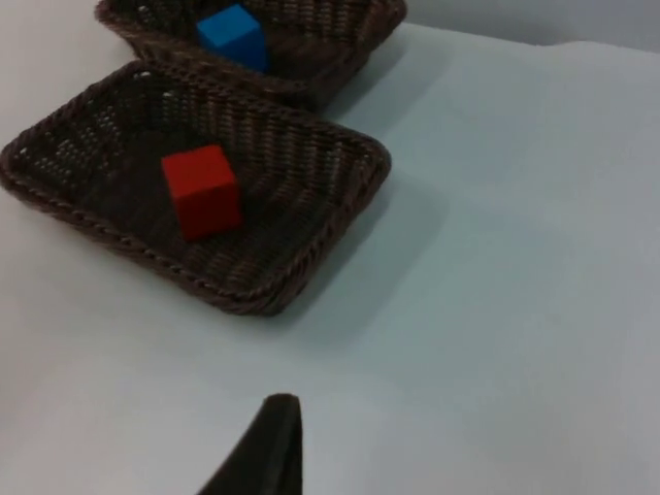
The distance between the camera and the red cube seen at (x=203, y=190) comes out to 48.2 cm.
In camera coordinates, the surface at (x=284, y=319) has a depth of 47.3 cm.
Measured from the camera, the surface at (x=287, y=407) is 10.8 cm away.
From the viewpoint of this photo, the surface at (x=576, y=128) is 60.5 cm away.
The surface at (x=564, y=365) has a depth from the camera of 43.6 cm.
From where the picture was taken, the surface at (x=558, y=273) is about 48.9 cm away.
